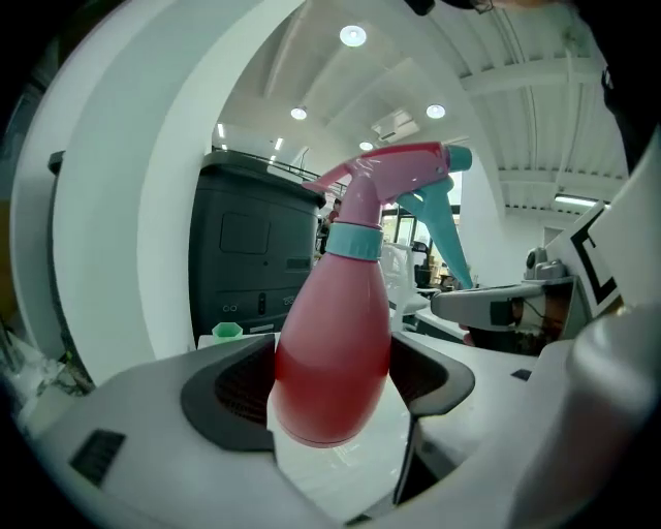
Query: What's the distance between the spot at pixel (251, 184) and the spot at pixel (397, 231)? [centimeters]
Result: Around 630 cm, point to point.
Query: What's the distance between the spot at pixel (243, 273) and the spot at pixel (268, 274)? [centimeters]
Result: Around 9 cm, point to point.
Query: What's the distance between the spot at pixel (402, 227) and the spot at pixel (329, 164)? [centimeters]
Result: Around 388 cm, point to point.
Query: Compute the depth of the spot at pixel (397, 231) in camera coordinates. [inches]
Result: Maybe 234 in.
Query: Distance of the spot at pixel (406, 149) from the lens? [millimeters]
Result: It's 79 mm away.
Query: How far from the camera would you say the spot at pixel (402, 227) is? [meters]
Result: It's 5.79 m away.
